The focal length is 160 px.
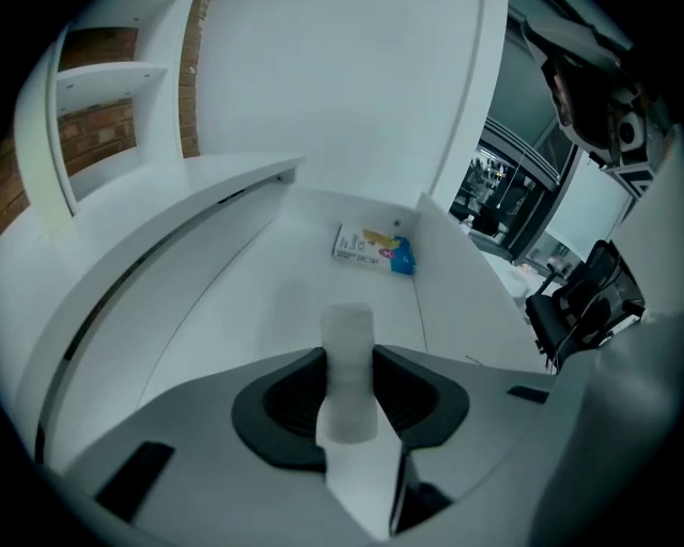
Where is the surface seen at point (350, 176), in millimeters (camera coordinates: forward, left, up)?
(531, -24, 343)

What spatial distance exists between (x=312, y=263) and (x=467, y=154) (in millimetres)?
623

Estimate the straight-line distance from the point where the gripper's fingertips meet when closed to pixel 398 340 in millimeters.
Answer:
116

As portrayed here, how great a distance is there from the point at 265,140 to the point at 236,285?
1.885 feet

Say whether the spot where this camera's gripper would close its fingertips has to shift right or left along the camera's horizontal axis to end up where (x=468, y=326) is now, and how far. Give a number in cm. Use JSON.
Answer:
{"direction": "right", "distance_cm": 11.4}

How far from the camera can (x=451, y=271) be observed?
0.176m

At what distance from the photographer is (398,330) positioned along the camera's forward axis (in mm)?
209

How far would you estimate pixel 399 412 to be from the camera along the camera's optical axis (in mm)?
67

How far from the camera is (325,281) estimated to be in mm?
250

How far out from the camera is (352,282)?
25.7cm

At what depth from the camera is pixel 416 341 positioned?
0.657ft

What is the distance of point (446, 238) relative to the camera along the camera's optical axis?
19.6cm

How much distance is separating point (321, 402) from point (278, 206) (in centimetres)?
35.5

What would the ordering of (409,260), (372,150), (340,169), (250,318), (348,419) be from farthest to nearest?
(340,169), (372,150), (409,260), (250,318), (348,419)

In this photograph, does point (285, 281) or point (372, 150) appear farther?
point (372, 150)

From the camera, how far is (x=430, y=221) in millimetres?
246

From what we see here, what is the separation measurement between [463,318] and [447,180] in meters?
0.554

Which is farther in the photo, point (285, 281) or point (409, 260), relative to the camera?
point (409, 260)

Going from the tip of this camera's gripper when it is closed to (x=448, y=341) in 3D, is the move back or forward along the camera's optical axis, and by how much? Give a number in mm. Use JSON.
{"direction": "forward", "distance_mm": 46}

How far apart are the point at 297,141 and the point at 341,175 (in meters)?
0.200

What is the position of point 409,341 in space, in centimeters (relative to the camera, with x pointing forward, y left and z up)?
(19.9, -9.0, -9.4)

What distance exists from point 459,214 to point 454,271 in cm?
138.2

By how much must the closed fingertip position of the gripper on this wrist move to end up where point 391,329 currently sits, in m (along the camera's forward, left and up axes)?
(0.099, -0.058, -0.026)

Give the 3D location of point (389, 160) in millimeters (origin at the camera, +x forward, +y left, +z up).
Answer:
(477, -158, 381)

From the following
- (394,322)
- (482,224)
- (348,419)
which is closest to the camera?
(348,419)

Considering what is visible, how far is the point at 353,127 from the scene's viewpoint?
1.375 feet

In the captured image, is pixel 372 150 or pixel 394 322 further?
pixel 372 150
